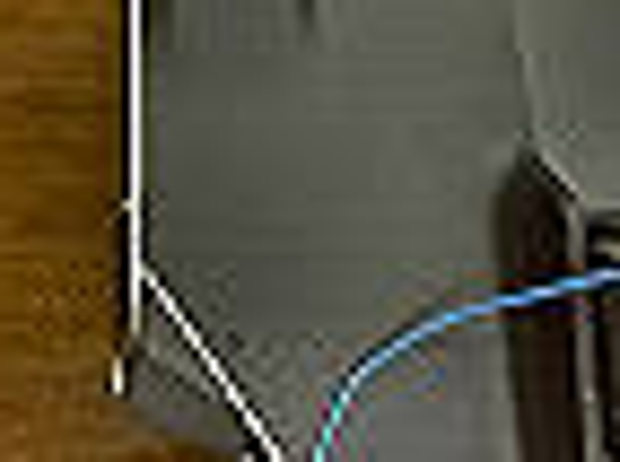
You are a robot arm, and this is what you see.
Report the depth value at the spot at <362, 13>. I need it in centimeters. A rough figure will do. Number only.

47

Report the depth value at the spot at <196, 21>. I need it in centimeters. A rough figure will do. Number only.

46

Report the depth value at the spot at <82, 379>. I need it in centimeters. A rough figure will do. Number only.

68

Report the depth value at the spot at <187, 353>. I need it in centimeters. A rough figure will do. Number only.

42

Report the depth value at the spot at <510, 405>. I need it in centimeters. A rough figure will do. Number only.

42

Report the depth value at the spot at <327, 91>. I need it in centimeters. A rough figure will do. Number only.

46

